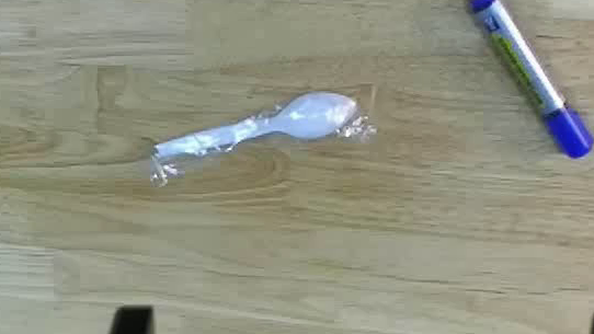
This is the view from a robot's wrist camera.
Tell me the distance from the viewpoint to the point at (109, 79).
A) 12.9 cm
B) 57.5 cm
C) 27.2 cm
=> B
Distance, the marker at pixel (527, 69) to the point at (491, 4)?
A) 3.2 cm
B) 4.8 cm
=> B
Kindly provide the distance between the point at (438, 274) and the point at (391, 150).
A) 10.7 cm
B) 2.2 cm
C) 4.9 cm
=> A
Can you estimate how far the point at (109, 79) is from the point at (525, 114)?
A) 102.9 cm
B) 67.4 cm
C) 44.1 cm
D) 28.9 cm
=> D
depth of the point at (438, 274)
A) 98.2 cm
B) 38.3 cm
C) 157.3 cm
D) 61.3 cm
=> D
